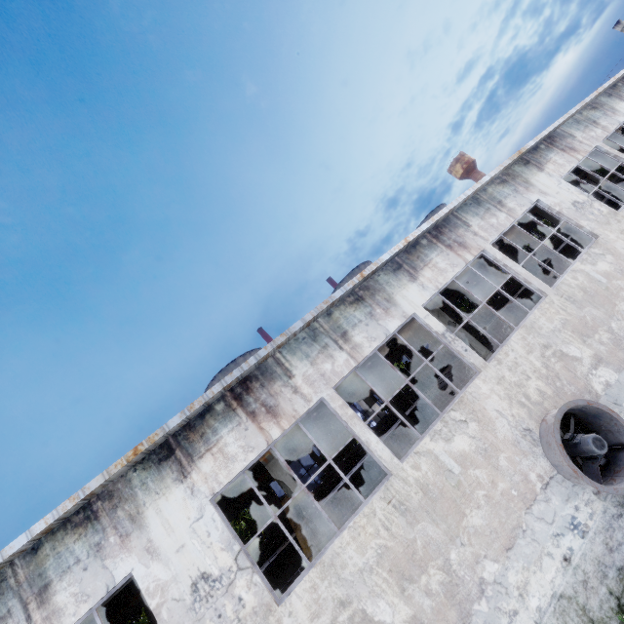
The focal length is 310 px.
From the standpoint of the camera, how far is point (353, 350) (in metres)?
9.45

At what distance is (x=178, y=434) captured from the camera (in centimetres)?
813

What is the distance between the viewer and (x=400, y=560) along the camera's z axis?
7121mm

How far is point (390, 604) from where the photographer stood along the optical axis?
266 inches

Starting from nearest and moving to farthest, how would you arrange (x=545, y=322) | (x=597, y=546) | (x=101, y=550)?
1. (x=101, y=550)
2. (x=597, y=546)
3. (x=545, y=322)

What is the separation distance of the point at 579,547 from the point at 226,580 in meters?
8.23

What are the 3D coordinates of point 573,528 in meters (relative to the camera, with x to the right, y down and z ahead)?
(6.35, 5.26, 7.56)

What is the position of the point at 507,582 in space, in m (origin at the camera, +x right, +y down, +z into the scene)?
(4.40, 6.09, 7.02)

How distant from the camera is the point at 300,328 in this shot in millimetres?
9336

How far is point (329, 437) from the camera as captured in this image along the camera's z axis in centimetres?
3206

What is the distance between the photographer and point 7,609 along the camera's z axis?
643 cm

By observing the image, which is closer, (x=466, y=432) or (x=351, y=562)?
(x=351, y=562)

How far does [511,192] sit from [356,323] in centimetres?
935

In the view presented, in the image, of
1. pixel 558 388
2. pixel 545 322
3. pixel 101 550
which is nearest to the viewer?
pixel 101 550

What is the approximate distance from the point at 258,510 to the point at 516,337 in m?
21.5

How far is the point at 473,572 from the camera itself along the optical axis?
7.07 m

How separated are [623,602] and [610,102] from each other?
22.2 metres

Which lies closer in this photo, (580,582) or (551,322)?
(580,582)

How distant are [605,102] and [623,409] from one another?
17.4 metres

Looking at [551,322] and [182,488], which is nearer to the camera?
[182,488]

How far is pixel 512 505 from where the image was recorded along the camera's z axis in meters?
7.73

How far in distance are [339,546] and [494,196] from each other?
13.6m

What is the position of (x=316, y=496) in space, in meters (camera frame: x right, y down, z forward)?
(0.33, 13.87, 23.42)
